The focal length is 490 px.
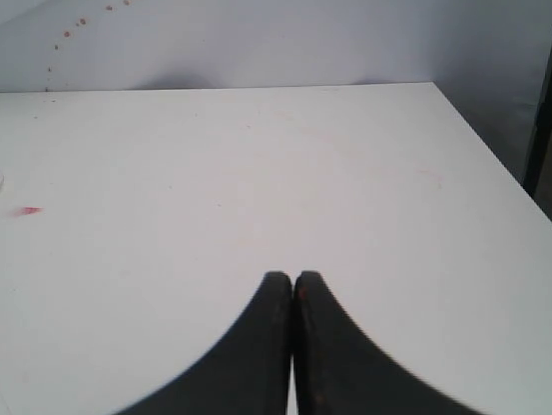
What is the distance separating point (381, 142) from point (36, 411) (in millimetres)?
449

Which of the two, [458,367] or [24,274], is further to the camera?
[24,274]

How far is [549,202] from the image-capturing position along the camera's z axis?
5.841ft

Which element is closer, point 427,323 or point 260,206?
point 427,323

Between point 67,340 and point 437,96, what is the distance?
0.592m

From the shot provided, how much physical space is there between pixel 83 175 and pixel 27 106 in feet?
0.766

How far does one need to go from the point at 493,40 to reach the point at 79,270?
25.81 inches

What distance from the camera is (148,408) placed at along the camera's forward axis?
0.202ft

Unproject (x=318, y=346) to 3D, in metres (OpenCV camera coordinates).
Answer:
(0.007, 0.023, 0.083)

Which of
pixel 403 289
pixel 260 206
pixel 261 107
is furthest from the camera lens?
pixel 261 107

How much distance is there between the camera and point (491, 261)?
0.415 m

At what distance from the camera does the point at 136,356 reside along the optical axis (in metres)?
0.338

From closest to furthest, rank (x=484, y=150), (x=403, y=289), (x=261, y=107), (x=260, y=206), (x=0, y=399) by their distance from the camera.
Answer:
(x=0, y=399), (x=403, y=289), (x=260, y=206), (x=484, y=150), (x=261, y=107)

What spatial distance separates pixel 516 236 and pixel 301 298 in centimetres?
40.1

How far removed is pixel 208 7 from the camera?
707 mm

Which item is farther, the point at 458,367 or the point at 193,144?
the point at 193,144

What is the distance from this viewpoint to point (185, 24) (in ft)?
2.360

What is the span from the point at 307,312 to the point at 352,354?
1.8 cm

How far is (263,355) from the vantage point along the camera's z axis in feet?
0.258

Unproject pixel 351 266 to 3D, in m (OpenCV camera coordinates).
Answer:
(0.063, 0.049, 0.411)

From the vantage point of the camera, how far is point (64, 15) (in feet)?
2.269

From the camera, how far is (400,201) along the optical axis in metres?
0.491

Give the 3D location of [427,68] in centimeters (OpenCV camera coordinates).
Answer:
(23.5, -21.5, 75.6)
